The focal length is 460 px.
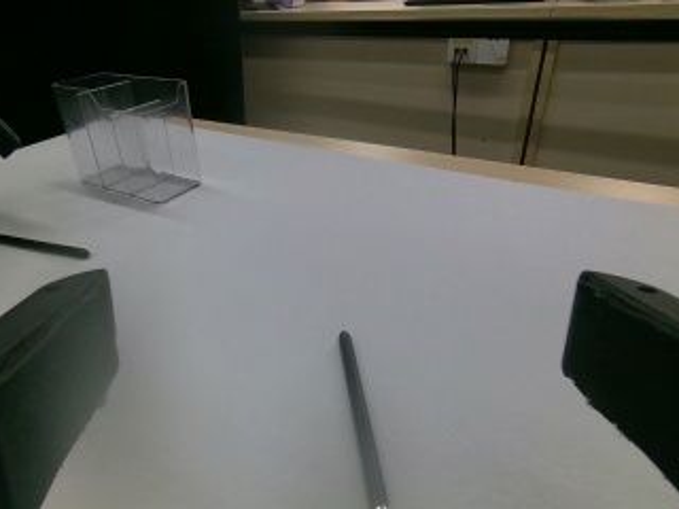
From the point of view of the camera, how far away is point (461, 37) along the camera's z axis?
1.27 m

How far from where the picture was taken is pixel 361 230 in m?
0.37

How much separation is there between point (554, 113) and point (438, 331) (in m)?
1.35

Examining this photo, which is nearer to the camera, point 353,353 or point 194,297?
point 353,353

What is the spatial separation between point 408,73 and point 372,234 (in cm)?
128.7

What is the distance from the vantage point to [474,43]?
4.491 ft

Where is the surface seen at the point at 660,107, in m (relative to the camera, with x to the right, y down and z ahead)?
(0.838, -0.388, 1.286)

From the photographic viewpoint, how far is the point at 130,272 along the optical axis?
31.9cm

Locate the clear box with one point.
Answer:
(130, 138)

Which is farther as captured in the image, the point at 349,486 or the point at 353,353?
the point at 353,353

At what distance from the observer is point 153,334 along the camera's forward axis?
0.859 feet

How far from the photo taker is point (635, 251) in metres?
0.34

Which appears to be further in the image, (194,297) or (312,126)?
(312,126)

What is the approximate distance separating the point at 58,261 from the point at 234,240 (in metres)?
0.13

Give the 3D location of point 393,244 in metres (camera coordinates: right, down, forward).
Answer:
(0.039, -0.007, 0.348)

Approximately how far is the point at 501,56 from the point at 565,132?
292mm

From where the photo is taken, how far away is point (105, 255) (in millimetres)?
338

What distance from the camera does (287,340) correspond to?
25.9cm
